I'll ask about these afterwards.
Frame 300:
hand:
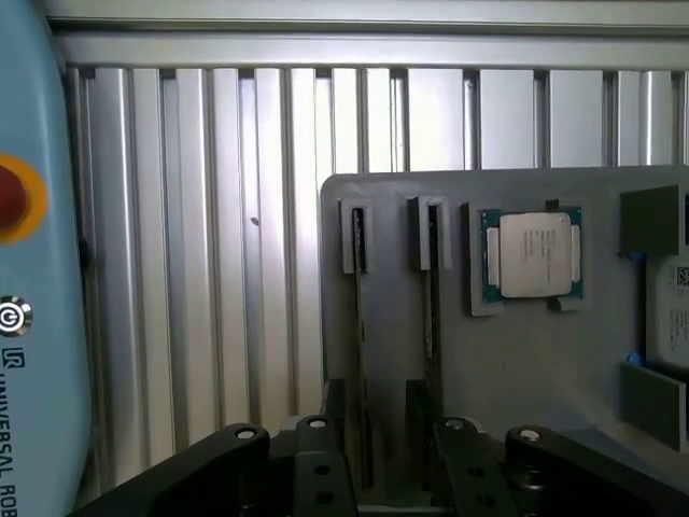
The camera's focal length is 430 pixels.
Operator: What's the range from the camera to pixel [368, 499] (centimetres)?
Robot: About 20.4 cm.
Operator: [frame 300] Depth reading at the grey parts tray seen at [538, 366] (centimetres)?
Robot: About 22.9 cm.
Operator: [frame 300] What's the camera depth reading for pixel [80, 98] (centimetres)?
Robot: About 21.8 cm.
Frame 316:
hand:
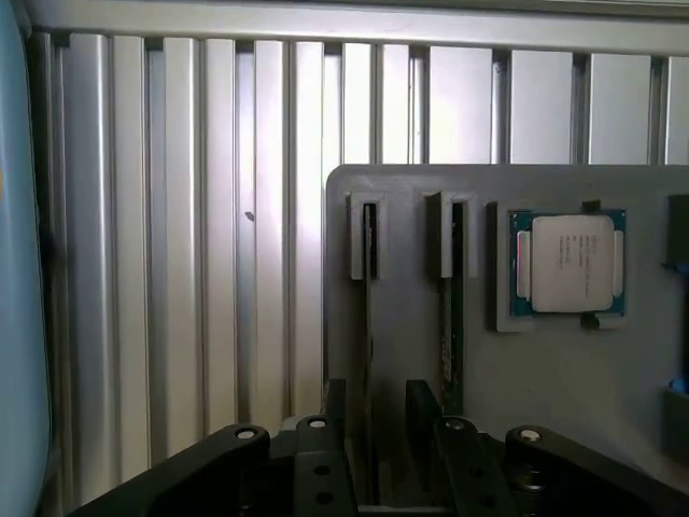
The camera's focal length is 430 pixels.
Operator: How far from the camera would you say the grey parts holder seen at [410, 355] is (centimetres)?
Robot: About 19.4 cm.
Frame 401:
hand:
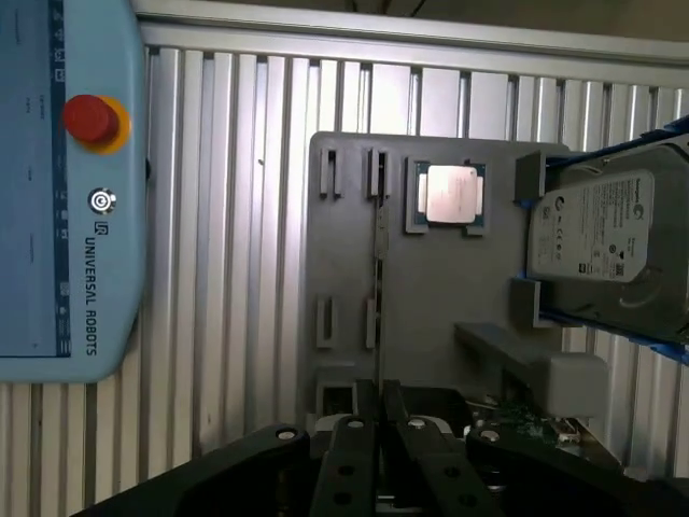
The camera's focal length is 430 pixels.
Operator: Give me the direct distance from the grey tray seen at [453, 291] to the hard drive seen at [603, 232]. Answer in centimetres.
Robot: About 11.5 cm.
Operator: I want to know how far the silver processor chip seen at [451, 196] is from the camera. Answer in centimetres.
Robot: About 31.5 cm.
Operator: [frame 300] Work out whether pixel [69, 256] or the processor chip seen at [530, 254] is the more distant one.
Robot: The processor chip seen at [530, 254].
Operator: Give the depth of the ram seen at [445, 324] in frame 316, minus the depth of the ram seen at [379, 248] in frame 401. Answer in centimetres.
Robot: -13.4 cm.
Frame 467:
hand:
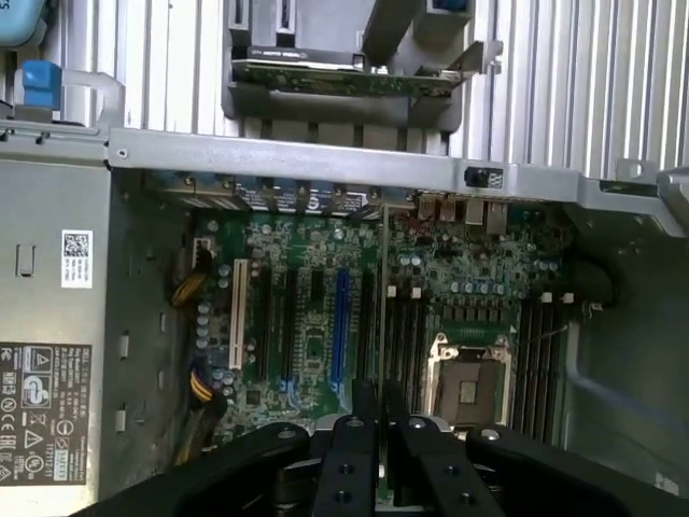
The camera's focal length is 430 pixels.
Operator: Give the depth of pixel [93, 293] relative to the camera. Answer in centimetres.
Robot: About 18.8 cm.
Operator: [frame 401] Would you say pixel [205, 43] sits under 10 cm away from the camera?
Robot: Nope.
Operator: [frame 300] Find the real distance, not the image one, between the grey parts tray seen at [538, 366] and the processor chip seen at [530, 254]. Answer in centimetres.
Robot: About 6.4 cm.
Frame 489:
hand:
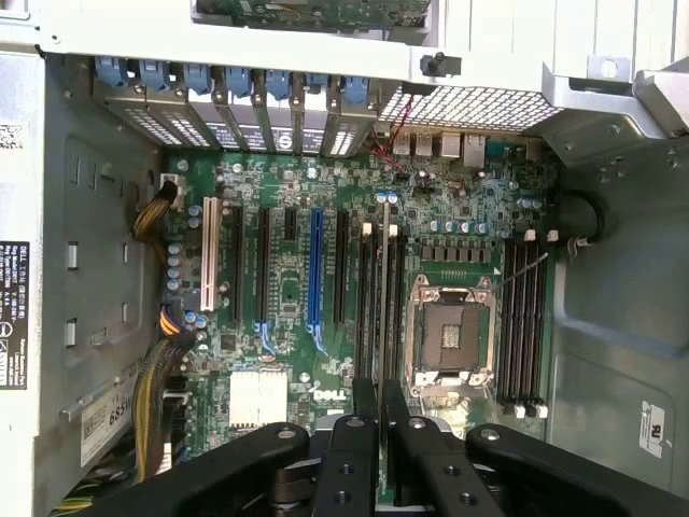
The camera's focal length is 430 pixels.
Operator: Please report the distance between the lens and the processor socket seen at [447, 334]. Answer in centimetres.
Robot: About 35.5 cm.
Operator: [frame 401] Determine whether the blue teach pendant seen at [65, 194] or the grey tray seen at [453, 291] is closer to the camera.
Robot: The blue teach pendant.
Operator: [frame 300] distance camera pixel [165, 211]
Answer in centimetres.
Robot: About 22.3 cm.
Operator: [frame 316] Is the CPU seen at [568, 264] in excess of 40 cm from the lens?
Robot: Nope.
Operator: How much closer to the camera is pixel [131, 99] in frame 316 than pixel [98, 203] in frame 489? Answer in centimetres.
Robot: 4.1 cm.
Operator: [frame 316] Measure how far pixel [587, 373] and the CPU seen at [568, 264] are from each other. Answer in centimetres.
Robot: About 5.8 cm.
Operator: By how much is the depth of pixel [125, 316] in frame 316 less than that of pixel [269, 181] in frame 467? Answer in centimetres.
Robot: 3.1 cm.
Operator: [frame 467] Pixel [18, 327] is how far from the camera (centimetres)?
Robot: About 18.4 cm.
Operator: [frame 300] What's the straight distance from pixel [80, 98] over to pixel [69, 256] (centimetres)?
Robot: About 9.2 cm.
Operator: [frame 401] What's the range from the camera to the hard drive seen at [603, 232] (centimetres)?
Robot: About 24.6 cm.
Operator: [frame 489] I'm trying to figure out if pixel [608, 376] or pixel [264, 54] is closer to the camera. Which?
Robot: Pixel [264, 54].
